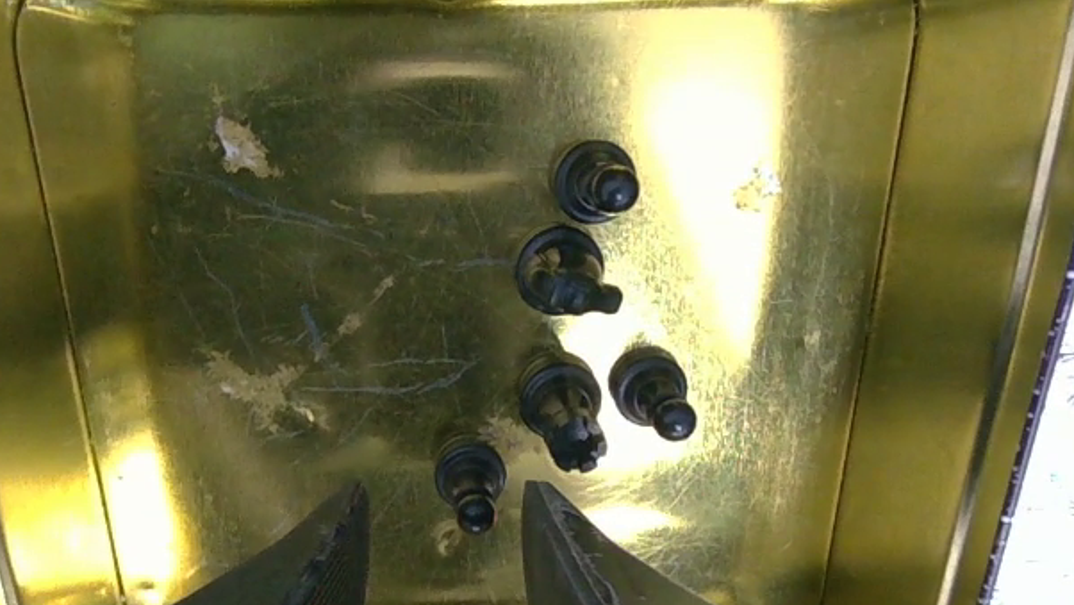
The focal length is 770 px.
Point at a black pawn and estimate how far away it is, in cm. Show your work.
Position in the image: (470, 482)
Opposite edges: (457, 522), (480, 441)
Size in pixels = √((480 - 457)² + (522 - 441)²) = 84 px
Physical size ≈ 1.8 cm
Distance = focal length · physical size / size in pixels = 770 · 1.8 / 84 = 16.5 cm
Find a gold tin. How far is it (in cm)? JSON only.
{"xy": [223, 236], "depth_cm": 15.3}
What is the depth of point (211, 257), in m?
0.155
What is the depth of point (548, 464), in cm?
17.3
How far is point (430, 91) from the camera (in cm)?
14.5
